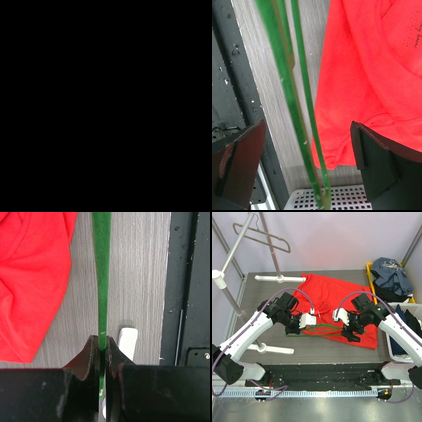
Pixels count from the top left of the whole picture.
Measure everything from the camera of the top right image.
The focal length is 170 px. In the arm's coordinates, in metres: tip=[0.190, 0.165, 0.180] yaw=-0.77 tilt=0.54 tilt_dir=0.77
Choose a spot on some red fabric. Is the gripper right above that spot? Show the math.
Red fabric: pixel (381, 70)
Spot straight below the gripper: (308, 85)
Error right in the image ≈ 0.116 m
Error up in the image ≈ 0.031 m
Image right, in the arm's axes = (cos(yaw), sin(yaw)) = (cos(-0.77), sin(-0.77)) = (0.718, -0.696)
Image up, in the arm's axes = (-sin(yaw), cos(yaw)) = (0.696, 0.718)
Move = error right × image right + error up × image up = 0.116 × (0.718, -0.696) + 0.031 × (0.696, 0.718) = (0.105, -0.058) m
Target = tip + move = (0.190, 0.165) + (0.105, -0.058) = (0.295, 0.107) m
Length of the move = √(0.105² + (-0.058)²) = 0.120 m
Lined up (within 0.02 m)? 0.120 ≥ 0.02, so no
